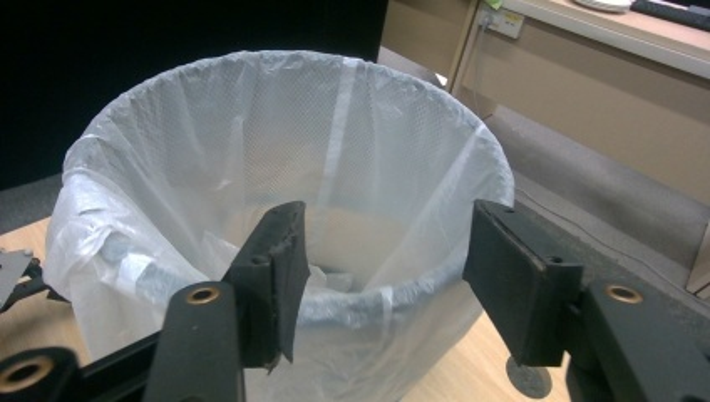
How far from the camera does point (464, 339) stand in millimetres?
417

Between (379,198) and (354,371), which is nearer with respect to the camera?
(354,371)

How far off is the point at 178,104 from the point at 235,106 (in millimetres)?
45

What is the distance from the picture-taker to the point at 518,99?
4.885 feet

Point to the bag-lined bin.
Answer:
(277,201)

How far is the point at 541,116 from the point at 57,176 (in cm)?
175.1

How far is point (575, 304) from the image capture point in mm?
70

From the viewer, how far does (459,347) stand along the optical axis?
41.0 cm

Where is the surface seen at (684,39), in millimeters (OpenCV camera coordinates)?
(992, -485, 1091)

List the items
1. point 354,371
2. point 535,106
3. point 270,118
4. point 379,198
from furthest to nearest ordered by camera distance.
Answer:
point 535,106, point 379,198, point 270,118, point 354,371

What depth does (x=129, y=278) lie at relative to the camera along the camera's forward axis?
0.134 meters

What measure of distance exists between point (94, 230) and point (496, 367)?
15.88 inches

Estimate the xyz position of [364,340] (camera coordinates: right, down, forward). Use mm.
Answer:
(3, 47, 121)

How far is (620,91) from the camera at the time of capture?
1.234 m

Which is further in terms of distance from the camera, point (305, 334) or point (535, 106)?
point (535, 106)

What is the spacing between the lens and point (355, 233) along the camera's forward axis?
36.7cm

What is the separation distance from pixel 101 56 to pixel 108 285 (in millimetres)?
1136

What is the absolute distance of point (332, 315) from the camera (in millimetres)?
112
